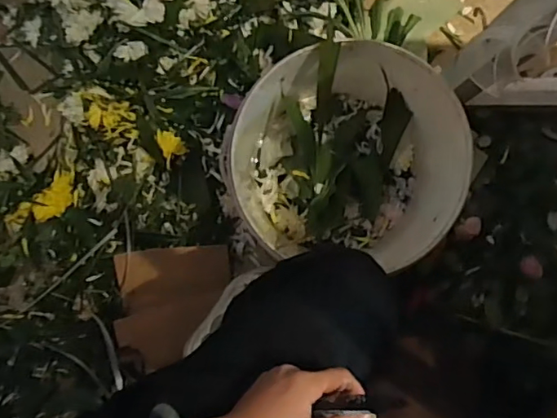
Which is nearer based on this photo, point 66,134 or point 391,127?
point 391,127

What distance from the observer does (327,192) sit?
0.891 m

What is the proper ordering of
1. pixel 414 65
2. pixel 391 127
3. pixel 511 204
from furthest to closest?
pixel 511 204 > pixel 391 127 > pixel 414 65

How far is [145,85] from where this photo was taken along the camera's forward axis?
964 millimetres

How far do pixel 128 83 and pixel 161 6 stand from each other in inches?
6.23

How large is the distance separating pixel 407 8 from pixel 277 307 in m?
0.697

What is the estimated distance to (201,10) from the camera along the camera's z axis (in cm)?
98.7

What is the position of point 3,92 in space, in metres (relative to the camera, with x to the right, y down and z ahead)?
(-0.509, -0.216, 1.011)

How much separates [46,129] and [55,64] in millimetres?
120

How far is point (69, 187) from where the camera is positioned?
0.987m

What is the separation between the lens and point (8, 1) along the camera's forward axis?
1.018m

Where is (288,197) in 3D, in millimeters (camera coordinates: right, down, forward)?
(16, -19, 906)

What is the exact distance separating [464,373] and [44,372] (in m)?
0.737

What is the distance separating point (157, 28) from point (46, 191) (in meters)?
0.358

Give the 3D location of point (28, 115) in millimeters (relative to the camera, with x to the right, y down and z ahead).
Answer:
(-458, -172, 1004)

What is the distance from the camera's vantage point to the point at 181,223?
0.987m

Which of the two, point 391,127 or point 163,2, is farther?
point 163,2

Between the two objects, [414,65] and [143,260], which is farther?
[143,260]

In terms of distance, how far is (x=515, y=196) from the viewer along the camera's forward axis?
939 mm

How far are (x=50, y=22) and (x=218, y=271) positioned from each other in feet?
1.811

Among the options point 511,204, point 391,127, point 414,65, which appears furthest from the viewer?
point 511,204

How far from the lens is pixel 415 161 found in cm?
89.5

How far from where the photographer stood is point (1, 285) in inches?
40.35
